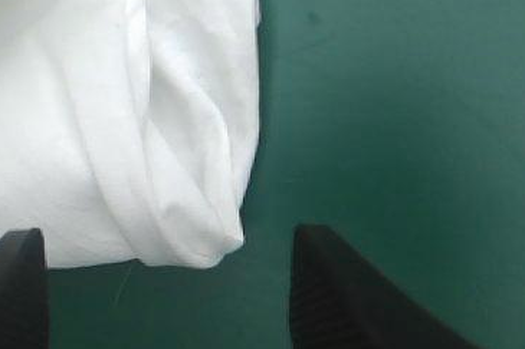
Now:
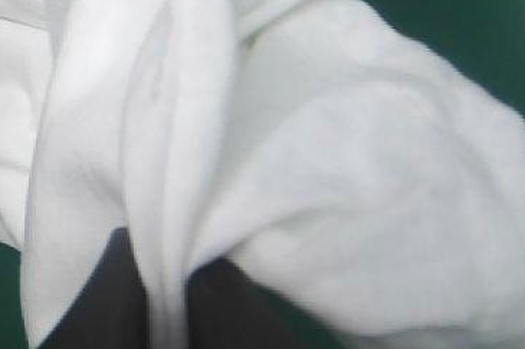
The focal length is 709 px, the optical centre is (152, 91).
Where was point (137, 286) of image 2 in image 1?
on the gripper
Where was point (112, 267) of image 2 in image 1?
on the gripper
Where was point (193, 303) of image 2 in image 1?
on the gripper
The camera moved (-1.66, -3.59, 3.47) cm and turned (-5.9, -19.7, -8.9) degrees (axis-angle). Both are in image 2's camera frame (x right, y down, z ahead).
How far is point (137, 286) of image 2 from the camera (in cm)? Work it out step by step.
Match in image 1: it moves with the camera, so can't triangulate
Depth ≈ 9.7 cm
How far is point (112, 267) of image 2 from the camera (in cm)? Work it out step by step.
Match in image 1: it moves with the camera, so can't triangulate
Depth ≈ 10.1 cm
